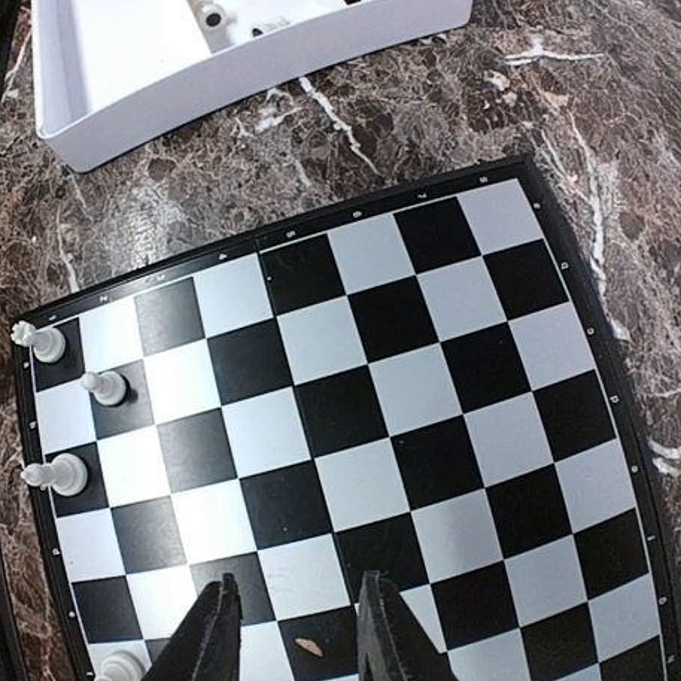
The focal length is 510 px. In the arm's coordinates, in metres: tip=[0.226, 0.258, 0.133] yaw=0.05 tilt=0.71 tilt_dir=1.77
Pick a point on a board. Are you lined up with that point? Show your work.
Board: pixel (379, 383)
Where the gripper would land if lowered vertically: (335, 537)
Offset right in the image ≈ 0.019 m
Offset up in the image ≈ 0.063 m
Image right, in the arm's axes = (cos(yaw), sin(yaw)) = (cos(0.05), sin(0.05)) = (0.999, 0.050)
Image up, in the arm's axes = (-sin(yaw), cos(yaw)) = (-0.050, 0.999)
Move = offset right × image right + offset up × image up = 0.019 × (0.999, 0.050) + 0.063 × (-0.050, 0.999) = (0.016, 0.064) m
Target = tip + move = (0.226, 0.258) + (0.016, 0.064) = (0.242, 0.322) m
Distance to move = √(0.016² + 0.064²) = 0.066 m
Lined up (within 0.02 m)? 0.066 ≥ 0.02, so no
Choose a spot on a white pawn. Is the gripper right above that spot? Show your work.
White pawn: pixel (64, 476)
Where the gripper would land if lowered vertically: (335, 537)
Offset right in the image ≈ -0.120 m
Offset up in the image ≈ 0.022 m
Image right, in the arm's axes = (cos(yaw), sin(yaw)) = (cos(0.05), sin(0.05)) = (0.999, 0.050)
Image up, in the arm's axes = (-sin(yaw), cos(yaw)) = (-0.050, 0.999)
Move = offset right × image right + offset up × image up = -0.120 × (0.999, 0.050) + 0.022 × (-0.050, 0.999) = (-0.121, 0.016) m
Target = tip + move = (0.226, 0.258) + (-0.121, 0.016) = (0.105, 0.274) m
Distance to move = √((-0.121)² + 0.016²) = 0.122 m
Lined up (within 0.02 m)? 0.122 ≥ 0.02, so no
